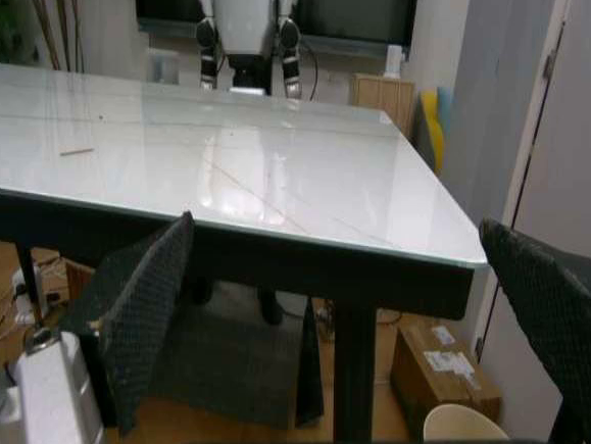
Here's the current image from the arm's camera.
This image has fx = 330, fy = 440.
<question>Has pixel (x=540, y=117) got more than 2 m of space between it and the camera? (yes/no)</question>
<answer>No.</answer>
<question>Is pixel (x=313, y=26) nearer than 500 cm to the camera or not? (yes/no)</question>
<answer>Yes.</answer>
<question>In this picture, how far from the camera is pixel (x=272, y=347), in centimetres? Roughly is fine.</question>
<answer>Approximately 117 cm.</answer>
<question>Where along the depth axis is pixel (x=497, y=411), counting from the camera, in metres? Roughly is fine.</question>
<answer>0.97 m from the camera.</answer>
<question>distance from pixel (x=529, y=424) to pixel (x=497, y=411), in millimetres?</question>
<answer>About 112 mm.</answer>
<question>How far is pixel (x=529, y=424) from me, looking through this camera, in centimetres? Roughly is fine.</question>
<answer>Estimated at 86 cm.</answer>
